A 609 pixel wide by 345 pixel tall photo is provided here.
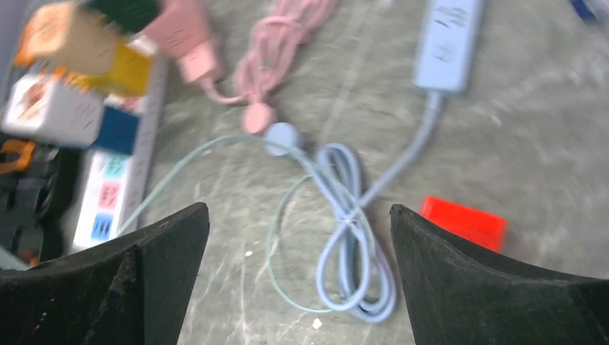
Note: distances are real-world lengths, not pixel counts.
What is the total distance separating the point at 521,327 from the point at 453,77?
271 millimetres

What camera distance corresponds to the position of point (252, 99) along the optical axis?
35.7 cm

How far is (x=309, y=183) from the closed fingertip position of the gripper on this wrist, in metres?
0.196

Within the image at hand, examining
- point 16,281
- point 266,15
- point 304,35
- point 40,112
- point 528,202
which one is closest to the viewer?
point 16,281

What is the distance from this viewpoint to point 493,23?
30.9 centimetres

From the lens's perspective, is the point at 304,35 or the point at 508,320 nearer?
the point at 508,320

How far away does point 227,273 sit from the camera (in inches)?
14.17

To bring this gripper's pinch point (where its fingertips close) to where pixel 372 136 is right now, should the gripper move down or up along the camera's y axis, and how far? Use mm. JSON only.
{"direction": "up", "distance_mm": 55}

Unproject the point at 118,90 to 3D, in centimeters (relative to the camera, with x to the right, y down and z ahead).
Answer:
(-24.6, -10.3, 39.8)

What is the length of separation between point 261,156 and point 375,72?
6.35 inches

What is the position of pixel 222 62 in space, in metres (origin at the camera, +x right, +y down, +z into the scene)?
(-0.118, -0.148, 0.422)

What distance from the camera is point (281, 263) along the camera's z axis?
0.339 m

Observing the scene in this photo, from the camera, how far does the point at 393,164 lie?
1.043 feet

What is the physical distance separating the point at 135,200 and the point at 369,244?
1.045 ft

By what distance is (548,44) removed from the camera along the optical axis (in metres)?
0.289

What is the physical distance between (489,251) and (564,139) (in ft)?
0.831

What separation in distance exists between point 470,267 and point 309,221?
26.7 centimetres

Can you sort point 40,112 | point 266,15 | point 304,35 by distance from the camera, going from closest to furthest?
point 40,112 < point 304,35 < point 266,15

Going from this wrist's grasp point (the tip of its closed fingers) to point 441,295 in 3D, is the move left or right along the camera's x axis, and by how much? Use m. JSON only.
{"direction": "right", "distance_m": 0.044}

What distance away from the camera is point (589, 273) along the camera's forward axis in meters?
0.248

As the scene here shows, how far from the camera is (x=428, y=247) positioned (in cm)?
10.0

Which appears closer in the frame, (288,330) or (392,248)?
(392,248)

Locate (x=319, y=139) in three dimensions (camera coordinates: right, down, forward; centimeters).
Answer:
(1.1, -3.5, 35.1)

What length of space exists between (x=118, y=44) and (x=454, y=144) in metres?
0.401

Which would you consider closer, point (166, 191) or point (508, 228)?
point (508, 228)

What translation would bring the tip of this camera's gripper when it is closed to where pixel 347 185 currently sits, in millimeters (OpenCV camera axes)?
(44, -4, 169)

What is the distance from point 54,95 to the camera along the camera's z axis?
303 millimetres
